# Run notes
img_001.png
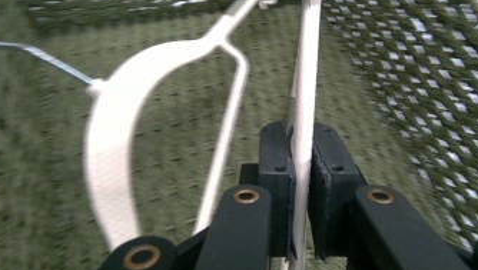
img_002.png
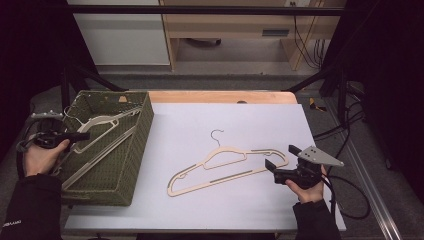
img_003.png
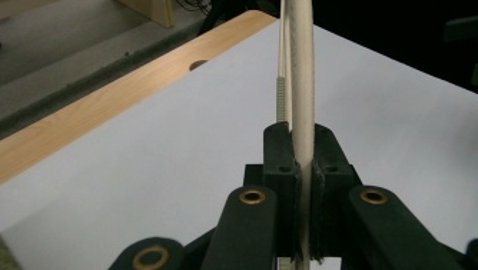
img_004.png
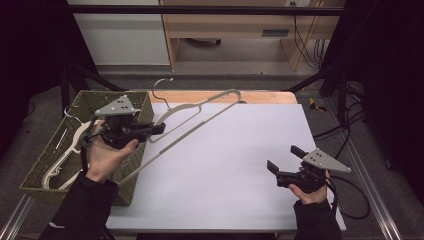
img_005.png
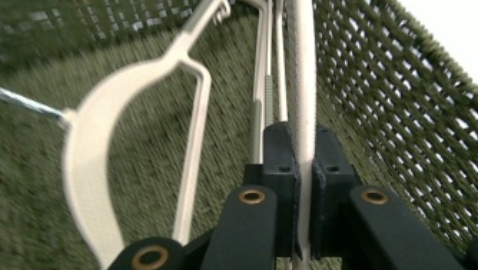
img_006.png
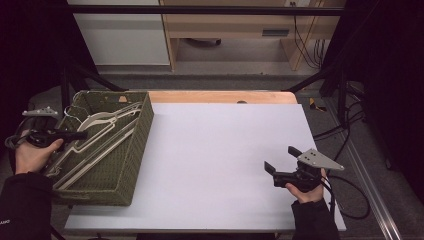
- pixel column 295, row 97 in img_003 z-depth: 3 inches
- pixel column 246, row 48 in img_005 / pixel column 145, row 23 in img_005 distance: 4 inches
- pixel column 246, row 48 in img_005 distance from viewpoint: 12 inches
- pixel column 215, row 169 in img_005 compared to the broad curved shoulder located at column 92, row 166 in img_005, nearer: The broad curved shoulder located at column 92, row 166 in img_005
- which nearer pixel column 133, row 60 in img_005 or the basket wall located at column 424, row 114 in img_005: The basket wall located at column 424, row 114 in img_005
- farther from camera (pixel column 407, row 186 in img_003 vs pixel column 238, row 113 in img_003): Pixel column 238, row 113 in img_003
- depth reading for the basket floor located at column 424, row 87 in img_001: 8 inches
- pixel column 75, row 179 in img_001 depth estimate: 8 inches
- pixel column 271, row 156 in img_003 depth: 3 inches
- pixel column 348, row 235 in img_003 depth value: 3 inches
